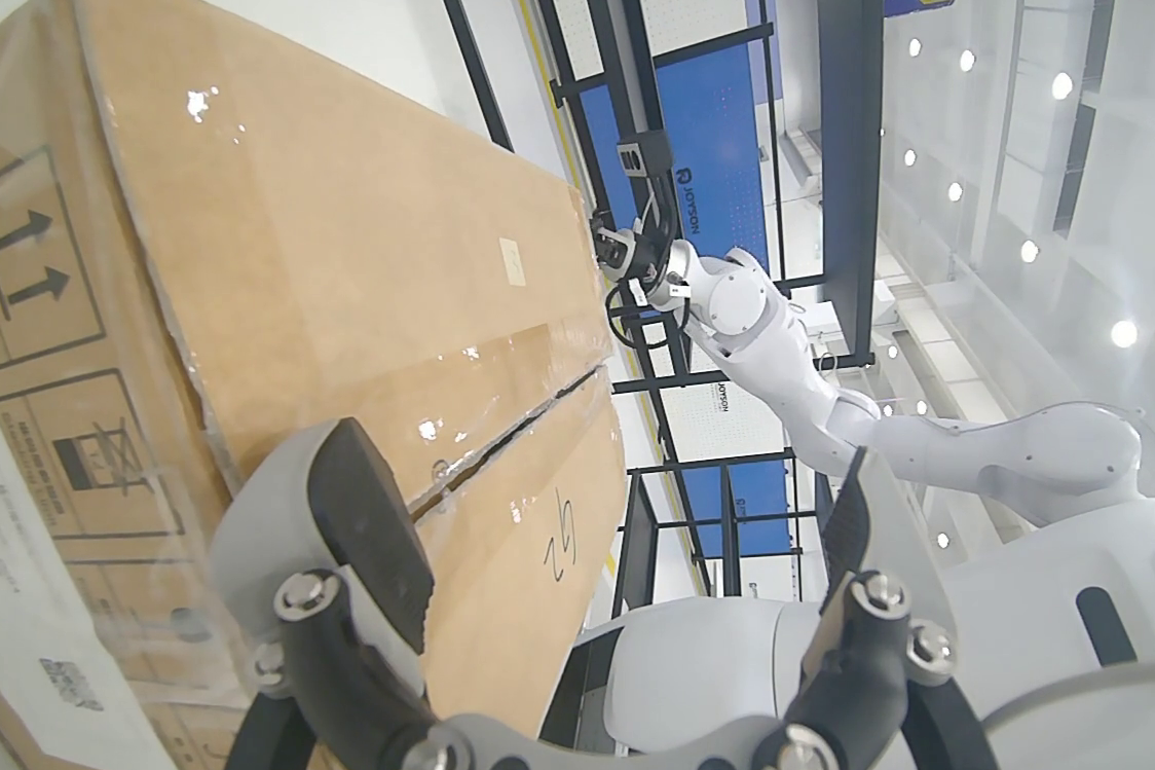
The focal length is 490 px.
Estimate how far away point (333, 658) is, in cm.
6.6
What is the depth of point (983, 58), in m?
4.118
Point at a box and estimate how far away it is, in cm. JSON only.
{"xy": [240, 243], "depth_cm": 9.0}
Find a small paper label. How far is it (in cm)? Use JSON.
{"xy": [510, 250], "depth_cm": 21.8}
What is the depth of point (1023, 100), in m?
3.969
